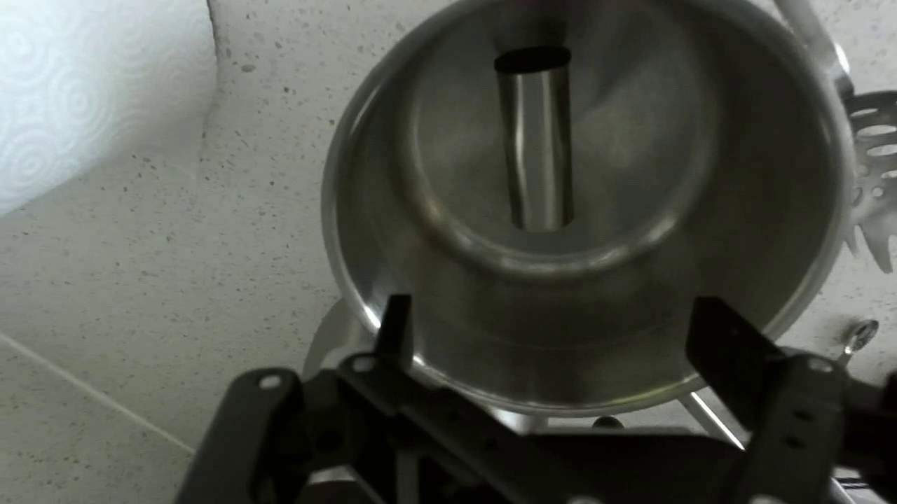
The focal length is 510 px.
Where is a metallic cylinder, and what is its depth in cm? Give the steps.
Position in the image: (538, 155)
Edge pixels: (532, 46), (535, 231)
Apparent size = sqrt((535 - 532)**2 + (231 - 46)**2) = 185 px
Actual size ~ 8.5 cm
Distance from the camera = focal length * actual size / apparent size = 510 * 8.5 / 185 = 23.4 cm
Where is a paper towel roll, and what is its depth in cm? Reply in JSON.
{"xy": [91, 85], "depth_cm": 18.3}
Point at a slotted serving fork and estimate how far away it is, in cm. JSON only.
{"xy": [873, 209], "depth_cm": 24.5}
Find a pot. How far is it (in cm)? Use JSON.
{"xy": [763, 181], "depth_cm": 20.2}
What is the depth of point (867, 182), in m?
0.242
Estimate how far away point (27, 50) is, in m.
0.157
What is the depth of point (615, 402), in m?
0.217
